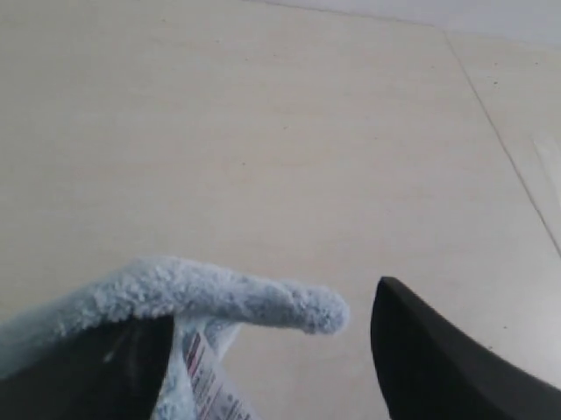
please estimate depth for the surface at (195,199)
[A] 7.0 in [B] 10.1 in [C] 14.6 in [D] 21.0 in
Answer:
B
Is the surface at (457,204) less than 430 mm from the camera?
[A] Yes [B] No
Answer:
A
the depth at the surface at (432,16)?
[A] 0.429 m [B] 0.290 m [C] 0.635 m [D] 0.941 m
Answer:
A
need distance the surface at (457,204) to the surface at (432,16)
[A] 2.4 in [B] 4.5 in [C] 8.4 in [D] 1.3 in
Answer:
C
